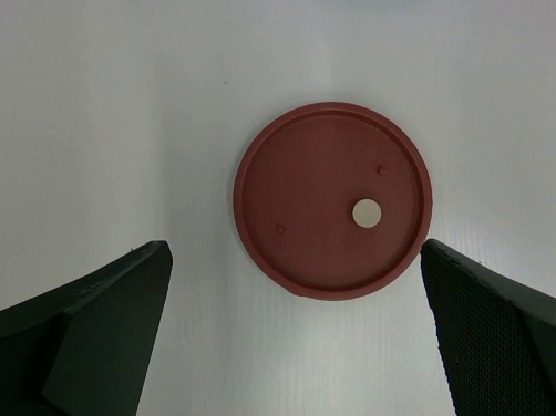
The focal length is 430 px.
**Could you estimate how far the spot at pixel 247,216 is from the camera in centimeters?**
32.1 cm

**Give the depth of the spot at pixel 367,346 relative to the camera. In centimeters, please.**
31.9 cm

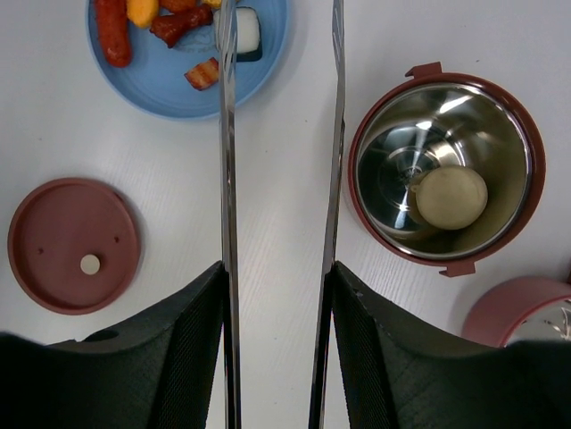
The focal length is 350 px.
**Could you estimate how far the spot at pixel 551,73 is from the camera in centimeters?**
34.1 cm

**Give the depth of the spot at pixel 104,173 relative to the camera. In centimeters, please.**
37.0 cm

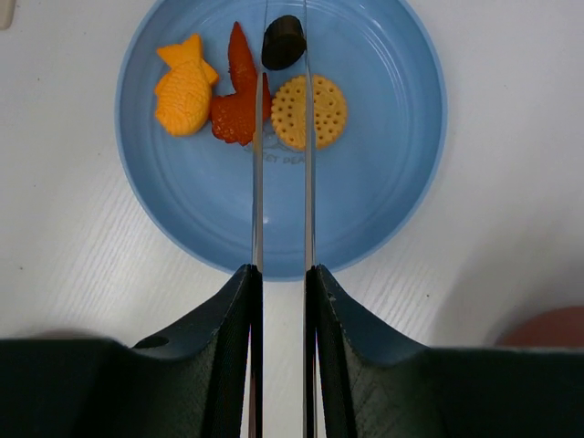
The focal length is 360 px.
**Could you estimate how far the spot at pixel 474,110 is from the camera in centimeters?**
23.6 cm

**Give the depth of the spot at pixel 99,157 relative to the camera. In centimeters, please.**
24.2 cm

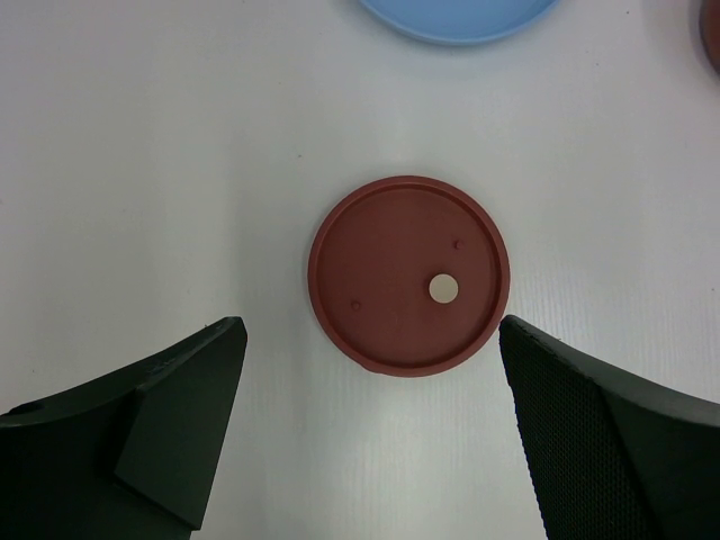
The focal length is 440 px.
**Could you estimate how far the spot at pixel 698,511 is from the camera in centimeters?**
6.0 cm

**Give the depth of the spot at pixel 269,113 relative to the camera. In centimeters, please.**
33.4 cm

